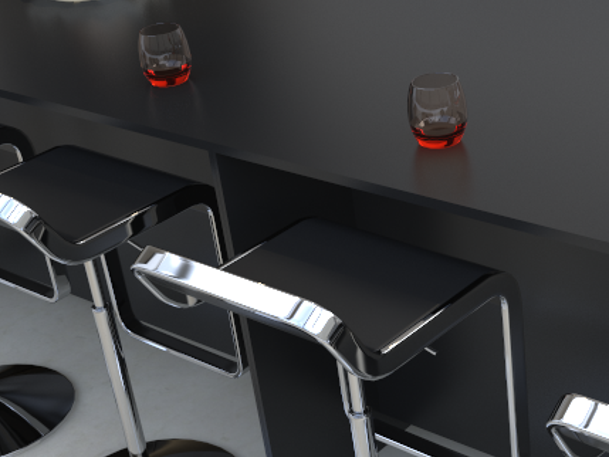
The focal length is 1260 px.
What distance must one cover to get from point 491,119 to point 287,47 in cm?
61

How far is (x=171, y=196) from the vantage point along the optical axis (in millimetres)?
2286

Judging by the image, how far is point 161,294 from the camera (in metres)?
1.93

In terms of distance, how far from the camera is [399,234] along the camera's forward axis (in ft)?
8.01

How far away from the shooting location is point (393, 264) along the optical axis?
6.38 feet

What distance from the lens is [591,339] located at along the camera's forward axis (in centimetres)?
221

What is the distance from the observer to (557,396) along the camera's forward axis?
7.63ft

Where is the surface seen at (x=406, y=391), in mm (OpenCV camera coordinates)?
(214, 342, 2625)

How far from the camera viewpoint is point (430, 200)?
188 centimetres

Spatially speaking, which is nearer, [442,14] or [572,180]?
[572,180]

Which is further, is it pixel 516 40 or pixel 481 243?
pixel 516 40

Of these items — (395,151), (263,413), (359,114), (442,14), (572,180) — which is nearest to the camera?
(572,180)

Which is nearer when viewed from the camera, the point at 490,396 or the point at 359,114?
the point at 359,114

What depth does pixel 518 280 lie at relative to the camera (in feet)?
7.45

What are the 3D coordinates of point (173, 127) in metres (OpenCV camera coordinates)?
(-0.23, -0.18, 2.27)

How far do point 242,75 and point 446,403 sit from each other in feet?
2.54

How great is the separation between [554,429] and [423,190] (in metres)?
0.59

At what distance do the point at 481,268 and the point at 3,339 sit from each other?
187 cm

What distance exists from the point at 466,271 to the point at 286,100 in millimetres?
588

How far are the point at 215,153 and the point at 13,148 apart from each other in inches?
31.3

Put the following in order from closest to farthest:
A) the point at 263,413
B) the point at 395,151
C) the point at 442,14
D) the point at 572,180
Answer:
the point at 572,180, the point at 395,151, the point at 263,413, the point at 442,14

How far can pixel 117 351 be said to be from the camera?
2.51 metres

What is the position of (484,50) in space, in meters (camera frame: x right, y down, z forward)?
(0.35, -0.34, 2.42)
